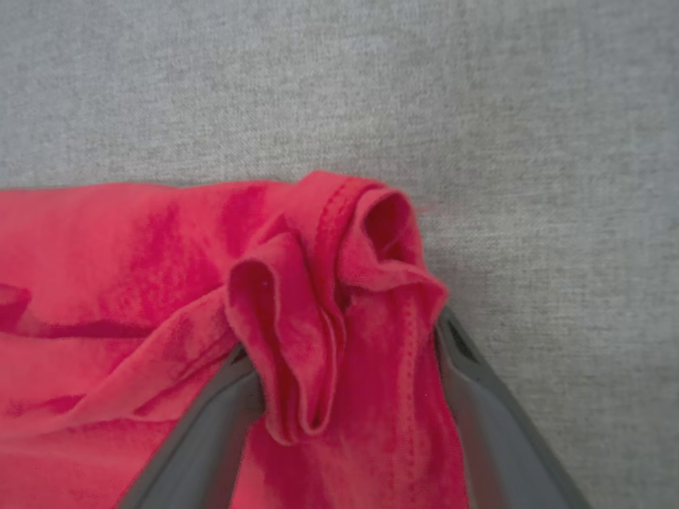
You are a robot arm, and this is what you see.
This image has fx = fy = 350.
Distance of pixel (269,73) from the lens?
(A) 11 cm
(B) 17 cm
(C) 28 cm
A
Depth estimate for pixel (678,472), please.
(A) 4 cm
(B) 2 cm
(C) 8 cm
C
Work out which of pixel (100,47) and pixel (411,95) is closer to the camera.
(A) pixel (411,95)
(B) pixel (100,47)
A
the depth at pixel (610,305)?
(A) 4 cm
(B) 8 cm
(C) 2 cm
B
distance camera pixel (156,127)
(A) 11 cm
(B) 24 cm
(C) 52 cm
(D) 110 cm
A
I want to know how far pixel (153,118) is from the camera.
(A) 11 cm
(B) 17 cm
A
